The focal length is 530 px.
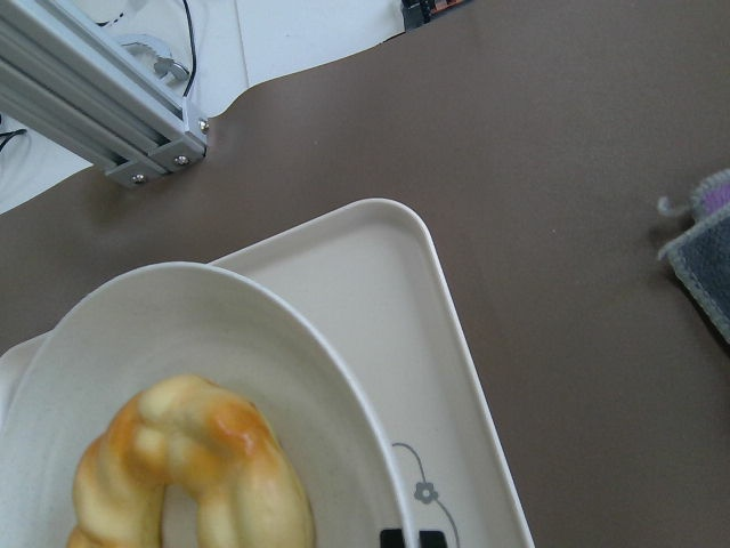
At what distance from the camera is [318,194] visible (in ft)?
1.01

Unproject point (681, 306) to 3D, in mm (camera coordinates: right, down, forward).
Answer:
(136, 15, 227)

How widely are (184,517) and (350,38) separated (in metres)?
0.39

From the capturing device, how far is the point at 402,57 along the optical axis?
312 mm

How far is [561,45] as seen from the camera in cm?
27.9

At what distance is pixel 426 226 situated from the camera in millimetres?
271

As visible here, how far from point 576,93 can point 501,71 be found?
4.2cm

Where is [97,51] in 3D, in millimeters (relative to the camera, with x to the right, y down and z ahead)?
(-144, -118, 281)

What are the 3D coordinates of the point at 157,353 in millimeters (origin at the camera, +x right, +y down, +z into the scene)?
(-86, 34, 218)

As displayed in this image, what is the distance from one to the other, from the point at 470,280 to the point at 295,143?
0.459 feet

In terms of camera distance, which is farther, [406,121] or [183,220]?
[183,220]

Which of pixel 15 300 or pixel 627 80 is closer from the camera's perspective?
pixel 627 80

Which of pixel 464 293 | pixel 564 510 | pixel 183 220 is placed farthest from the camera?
pixel 183 220

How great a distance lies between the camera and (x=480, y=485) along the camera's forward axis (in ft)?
0.77

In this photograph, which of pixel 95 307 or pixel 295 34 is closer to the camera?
pixel 95 307

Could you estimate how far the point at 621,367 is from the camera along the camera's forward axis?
0.751 feet

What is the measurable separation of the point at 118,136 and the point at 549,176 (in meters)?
0.25

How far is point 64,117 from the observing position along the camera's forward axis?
0.972 feet

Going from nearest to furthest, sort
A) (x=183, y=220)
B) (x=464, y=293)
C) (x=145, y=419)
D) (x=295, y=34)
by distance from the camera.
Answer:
(x=145, y=419), (x=464, y=293), (x=183, y=220), (x=295, y=34)

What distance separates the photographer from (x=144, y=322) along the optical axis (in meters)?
0.21

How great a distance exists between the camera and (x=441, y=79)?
0.30 metres

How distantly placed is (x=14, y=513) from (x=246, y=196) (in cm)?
19.6

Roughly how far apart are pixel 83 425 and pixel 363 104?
221mm
